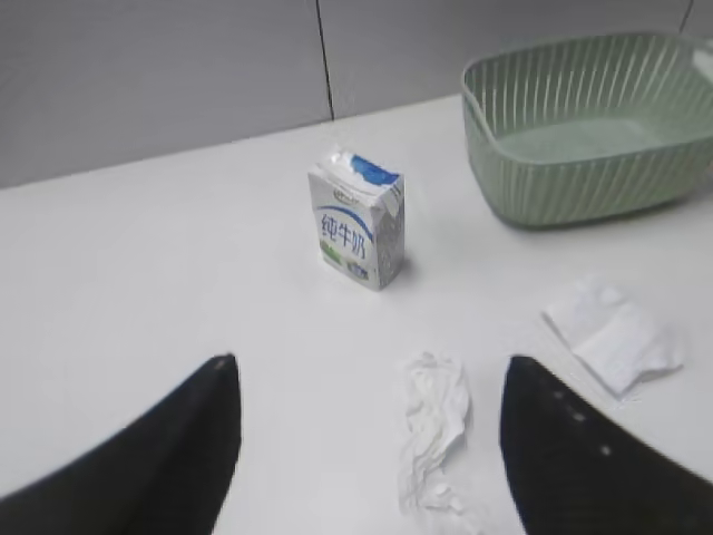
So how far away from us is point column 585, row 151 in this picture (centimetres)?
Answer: Its depth is about 51.6 cm.
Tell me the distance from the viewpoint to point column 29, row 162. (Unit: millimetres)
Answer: About 552 mm.
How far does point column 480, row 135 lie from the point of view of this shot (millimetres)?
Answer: About 439 mm from the camera.
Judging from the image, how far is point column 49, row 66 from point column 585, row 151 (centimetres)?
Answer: 48.9 cm or so.
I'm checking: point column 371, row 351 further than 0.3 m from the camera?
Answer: Yep
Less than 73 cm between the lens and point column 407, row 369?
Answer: Yep
